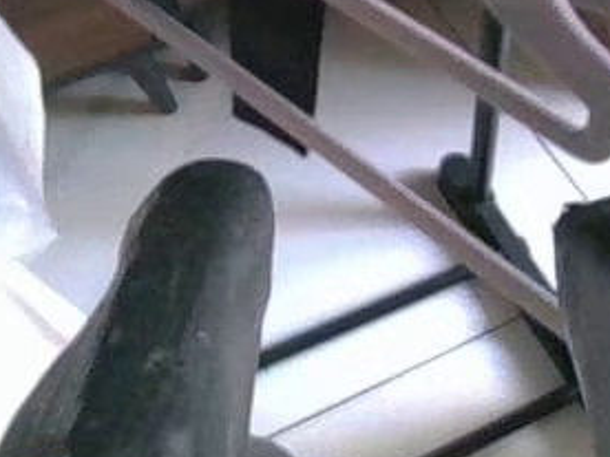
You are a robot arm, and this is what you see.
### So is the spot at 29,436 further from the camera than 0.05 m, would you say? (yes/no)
yes

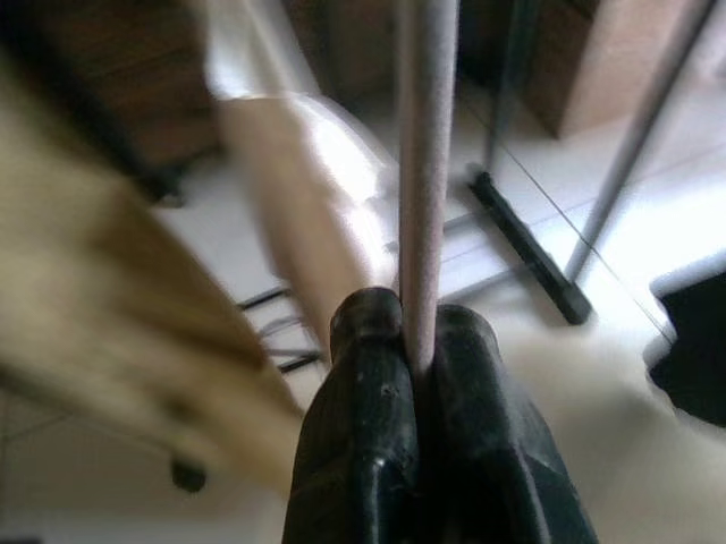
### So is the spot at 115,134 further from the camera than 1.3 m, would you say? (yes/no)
no

